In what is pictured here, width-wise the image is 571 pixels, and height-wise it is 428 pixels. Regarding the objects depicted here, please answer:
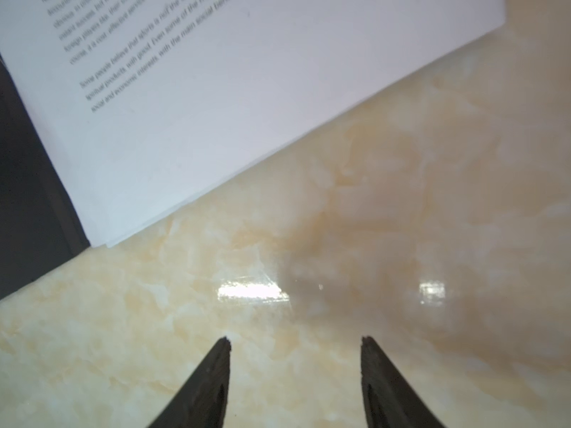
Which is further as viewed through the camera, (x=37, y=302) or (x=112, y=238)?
(x=37, y=302)

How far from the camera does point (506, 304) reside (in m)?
0.094

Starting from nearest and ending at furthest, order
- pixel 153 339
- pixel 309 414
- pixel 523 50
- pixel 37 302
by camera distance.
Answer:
pixel 523 50
pixel 309 414
pixel 153 339
pixel 37 302

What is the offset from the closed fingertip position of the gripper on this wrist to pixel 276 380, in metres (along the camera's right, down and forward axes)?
(-0.007, 0.034, 0.036)

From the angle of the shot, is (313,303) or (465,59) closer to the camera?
(465,59)

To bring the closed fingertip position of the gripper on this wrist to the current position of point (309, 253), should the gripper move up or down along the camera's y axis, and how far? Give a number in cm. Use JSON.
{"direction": "up", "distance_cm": 3.3}

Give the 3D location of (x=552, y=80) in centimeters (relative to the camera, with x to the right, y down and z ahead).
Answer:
(9.3, -4.4, 8.0)

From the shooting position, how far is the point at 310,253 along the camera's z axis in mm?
115

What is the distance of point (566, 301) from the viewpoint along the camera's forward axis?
0.088 m

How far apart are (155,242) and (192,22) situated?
0.108m

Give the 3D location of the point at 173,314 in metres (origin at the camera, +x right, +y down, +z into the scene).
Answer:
(-0.067, 0.056, 0.145)

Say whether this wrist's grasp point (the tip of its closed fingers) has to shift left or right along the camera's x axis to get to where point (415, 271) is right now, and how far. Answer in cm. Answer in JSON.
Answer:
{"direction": "right", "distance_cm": 5.4}

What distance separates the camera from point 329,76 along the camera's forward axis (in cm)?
10.1

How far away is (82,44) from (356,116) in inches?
5.84

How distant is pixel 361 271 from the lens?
0.109m

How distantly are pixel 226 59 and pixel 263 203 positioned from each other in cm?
6.5

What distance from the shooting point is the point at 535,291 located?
3.55 inches

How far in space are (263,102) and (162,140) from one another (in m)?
0.058

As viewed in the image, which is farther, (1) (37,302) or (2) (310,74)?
(1) (37,302)

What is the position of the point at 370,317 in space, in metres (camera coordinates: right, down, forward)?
(0.040, 0.045, 0.111)

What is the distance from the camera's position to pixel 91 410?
182 mm

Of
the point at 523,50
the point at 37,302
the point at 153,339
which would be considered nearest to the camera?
the point at 523,50

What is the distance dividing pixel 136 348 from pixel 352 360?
0.137 meters

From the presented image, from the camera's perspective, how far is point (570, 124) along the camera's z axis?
0.081 m

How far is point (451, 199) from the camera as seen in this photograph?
0.310 feet

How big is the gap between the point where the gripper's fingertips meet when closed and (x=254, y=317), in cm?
3.9

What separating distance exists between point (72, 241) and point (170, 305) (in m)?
0.077
